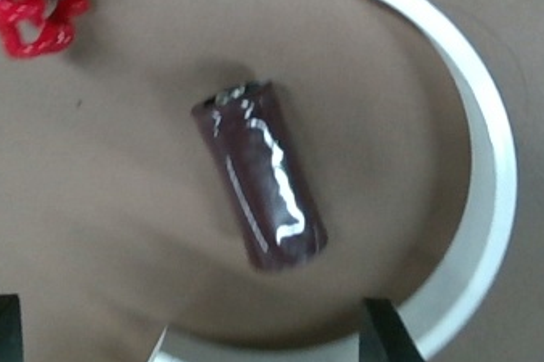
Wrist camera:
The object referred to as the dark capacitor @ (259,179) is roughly 0.07 metres long.
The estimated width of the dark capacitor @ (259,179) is 0.03 metres.
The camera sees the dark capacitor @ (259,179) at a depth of 0.21 metres.
